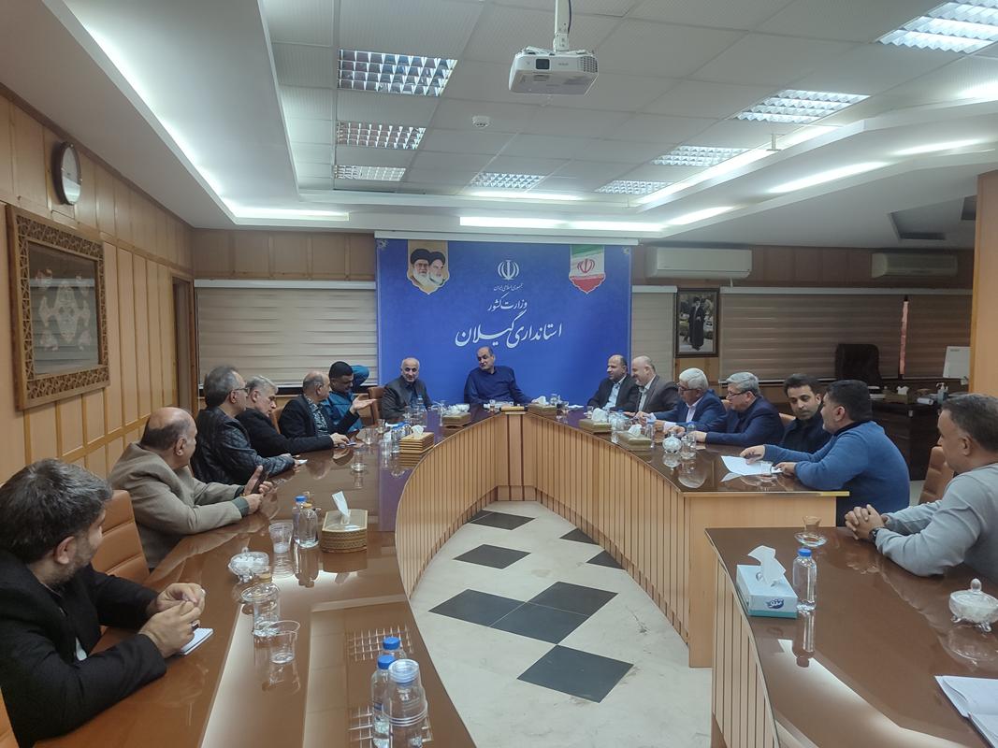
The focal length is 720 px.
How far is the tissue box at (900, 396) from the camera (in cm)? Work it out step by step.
Endpoints: (884, 395), (916, 398)
True span ≈ 34.5 cm
Span in pixels = √((916 − 884)² + (398 − 395)²) = 32 px
Distance = focal length × true span / span in pixels = 720 × 34.5 / 32 = 776.2 cm
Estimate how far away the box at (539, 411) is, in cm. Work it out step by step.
Endpoints: (526, 407), (557, 411)
True span ≈ 29.5 cm
Span in pixels = √((557 − 526)² + (411 − 407)²) = 31 px
Distance = focal length × true span / span in pixels = 720 × 29.5 / 31 = 685.2 cm
